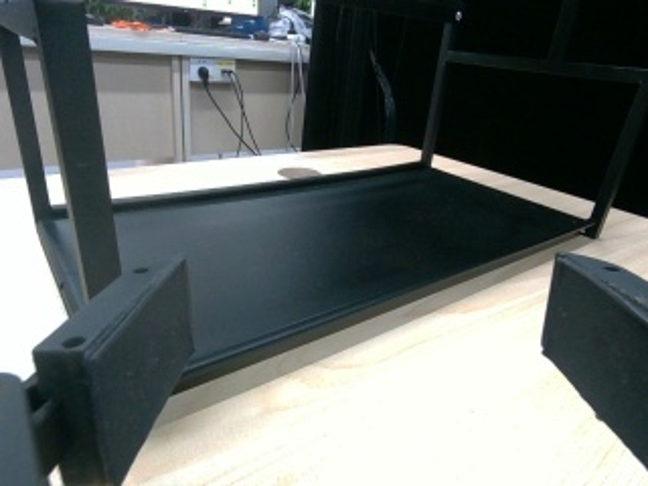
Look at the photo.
Looking at this photo, is point (264, 325) farther from the camera than point (106, 134)? Write 1 for yes and 0 for no.
0
Ranking point (640, 47) and point (401, 282) by distance from the camera, which comes out farther?
Point (640, 47)
Compare point (185, 177) with point (519, 114): which one is closer to the camera?
Point (185, 177)
Give me the direct distance from point (640, 47) to point (519, 114). A rough figure will do.
25 cm
